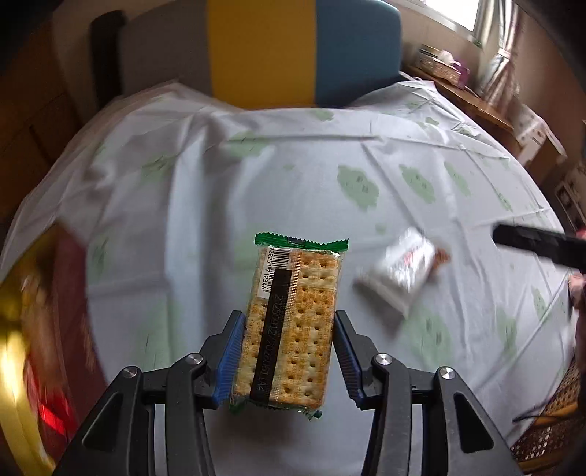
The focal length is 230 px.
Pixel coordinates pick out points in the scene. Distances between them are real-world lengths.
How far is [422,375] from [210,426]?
0.136m

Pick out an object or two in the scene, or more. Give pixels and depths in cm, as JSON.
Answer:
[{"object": "cloud-print tablecloth", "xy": [226, 190], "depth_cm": 21.0}, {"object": "white snack packet", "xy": [399, 270], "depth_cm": 16.5}]

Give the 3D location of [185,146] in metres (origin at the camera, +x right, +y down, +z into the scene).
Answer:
(-0.135, -0.144, 0.249)

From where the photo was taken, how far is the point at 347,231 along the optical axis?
194mm

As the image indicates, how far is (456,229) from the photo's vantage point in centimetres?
20.9

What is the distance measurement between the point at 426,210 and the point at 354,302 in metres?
0.149

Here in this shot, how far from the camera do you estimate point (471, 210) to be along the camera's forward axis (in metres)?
0.228

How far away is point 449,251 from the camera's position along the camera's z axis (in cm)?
19.2

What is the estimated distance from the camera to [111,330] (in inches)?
5.52

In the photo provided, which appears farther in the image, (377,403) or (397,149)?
(397,149)

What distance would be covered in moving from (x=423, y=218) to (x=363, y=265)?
104 mm

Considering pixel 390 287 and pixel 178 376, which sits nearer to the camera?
pixel 178 376

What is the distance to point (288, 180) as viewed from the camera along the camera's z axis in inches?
8.70

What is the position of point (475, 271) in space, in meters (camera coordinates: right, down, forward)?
(0.205, 0.016, 0.182)

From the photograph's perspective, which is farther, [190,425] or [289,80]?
[289,80]

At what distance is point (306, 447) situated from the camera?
4.28 inches

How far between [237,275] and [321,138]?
210 millimetres

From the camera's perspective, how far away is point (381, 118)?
320 millimetres
